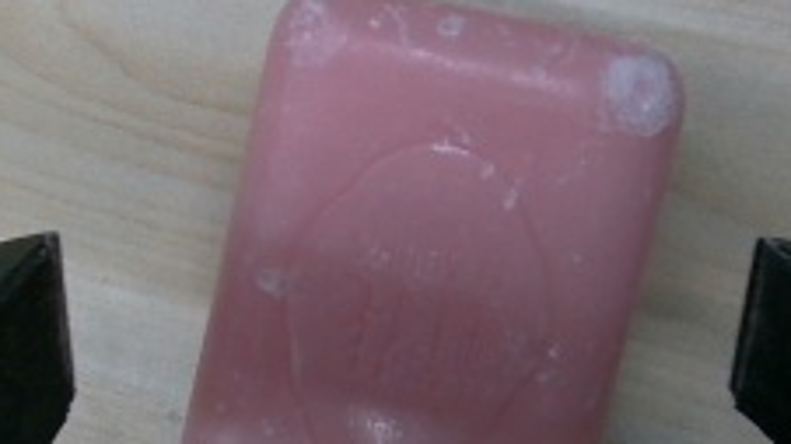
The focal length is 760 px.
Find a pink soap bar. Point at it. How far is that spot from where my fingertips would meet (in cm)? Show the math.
Where the fingertips would meet: pixel (391, 264), depth ≈ 11.2 cm
Pink soap bar: pixel (463, 141), depth ≈ 9.0 cm
Forward = object depth - fingertip depth = 9.0 - 11.2 = -2.2 cm
Right of the fingertips ≈ 0.7 cm
Down from the fingertips ≈ -1.6 cm
Distance = √(forward² + right² + down²) = √((-2.2)² + 0.7² + (-1.6)²) = 2.8 cm
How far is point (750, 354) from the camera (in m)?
0.088
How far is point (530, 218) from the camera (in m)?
0.089
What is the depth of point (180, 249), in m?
0.125
